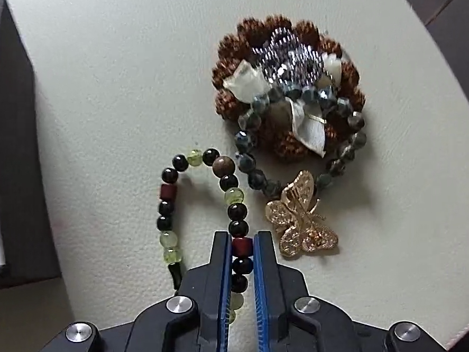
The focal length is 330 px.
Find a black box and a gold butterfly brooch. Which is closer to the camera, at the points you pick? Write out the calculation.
Black box: at (20, 127), depth ≈ 11.5 cm
Gold butterfly brooch: at (301, 217), depth ≈ 15.3 cm
Depths: 11.5 < 15.3
Closer: black box
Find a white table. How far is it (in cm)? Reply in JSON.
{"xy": [132, 11], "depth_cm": 17.9}
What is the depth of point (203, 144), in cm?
16.0
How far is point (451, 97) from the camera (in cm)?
21.3
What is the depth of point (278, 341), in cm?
7.1
